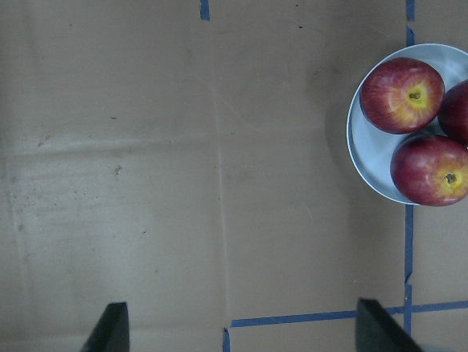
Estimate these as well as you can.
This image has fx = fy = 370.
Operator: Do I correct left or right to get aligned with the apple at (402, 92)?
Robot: Right.
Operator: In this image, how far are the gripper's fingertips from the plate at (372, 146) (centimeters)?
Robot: 34.5 cm.
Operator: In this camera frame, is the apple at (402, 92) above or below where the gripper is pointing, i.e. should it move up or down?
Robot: Up.
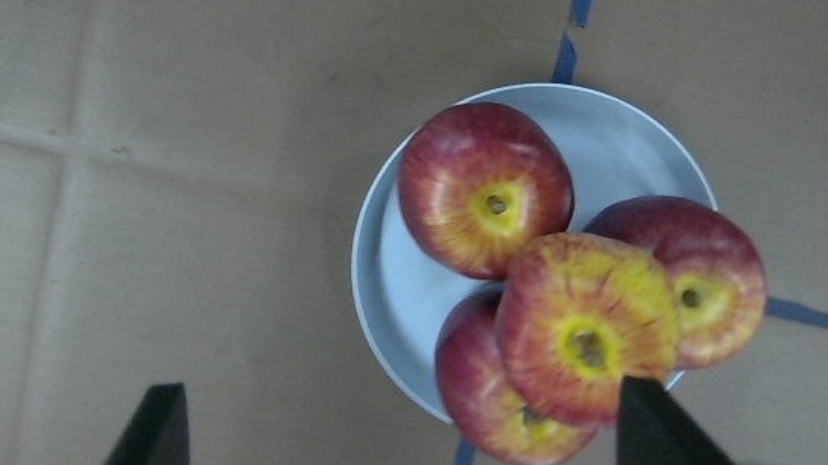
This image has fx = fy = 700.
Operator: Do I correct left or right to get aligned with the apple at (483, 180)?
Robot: Right.
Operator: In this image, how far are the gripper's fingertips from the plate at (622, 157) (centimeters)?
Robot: 23.7 cm.
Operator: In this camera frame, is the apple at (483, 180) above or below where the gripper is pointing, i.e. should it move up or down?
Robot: Up.
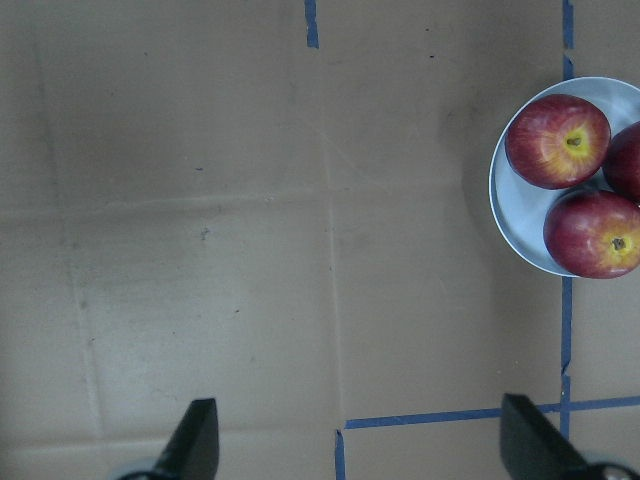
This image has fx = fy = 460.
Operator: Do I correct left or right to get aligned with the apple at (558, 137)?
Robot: Right.
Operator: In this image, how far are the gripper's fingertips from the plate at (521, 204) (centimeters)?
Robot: 34.5 cm.
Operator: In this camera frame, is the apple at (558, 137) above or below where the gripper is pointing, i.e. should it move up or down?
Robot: Up.
